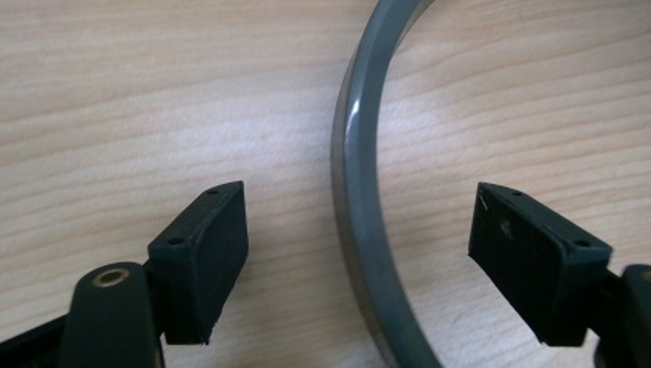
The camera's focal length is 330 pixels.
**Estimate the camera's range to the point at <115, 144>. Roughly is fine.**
around 12 cm

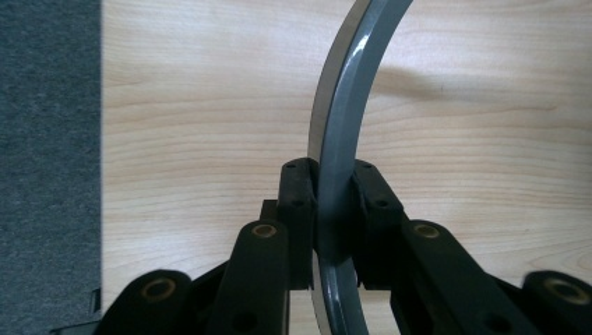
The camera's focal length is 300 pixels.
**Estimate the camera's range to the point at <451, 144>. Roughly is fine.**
around 23 cm

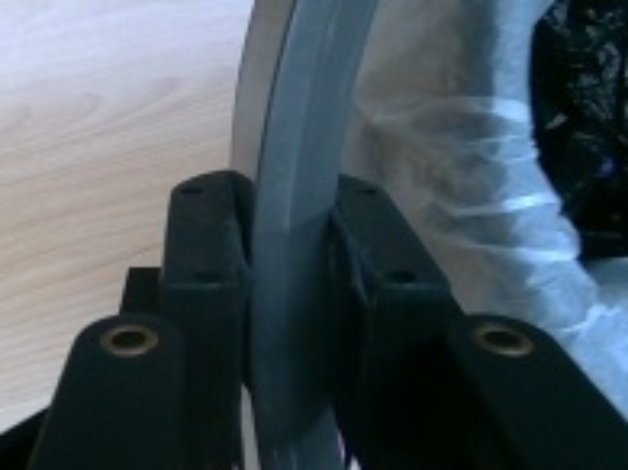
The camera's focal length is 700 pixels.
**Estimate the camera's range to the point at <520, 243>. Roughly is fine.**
around 18 cm

